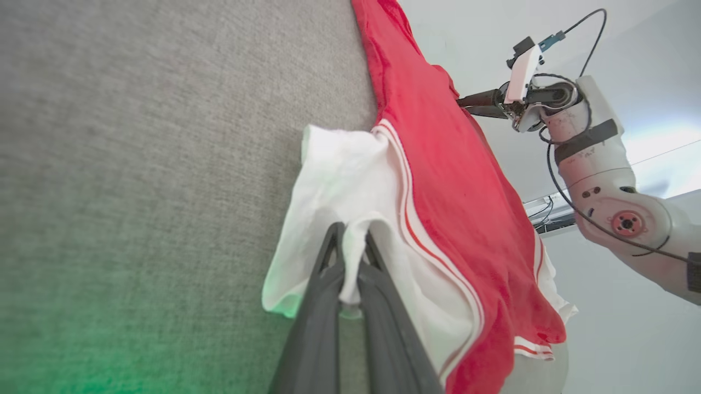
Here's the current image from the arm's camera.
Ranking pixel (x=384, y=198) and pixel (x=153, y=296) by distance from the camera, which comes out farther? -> Pixel (x=384, y=198) is the farther one.
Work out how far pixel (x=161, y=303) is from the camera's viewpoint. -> Estimated at 6.9cm.
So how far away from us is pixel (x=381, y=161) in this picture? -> 13.2cm from the camera.
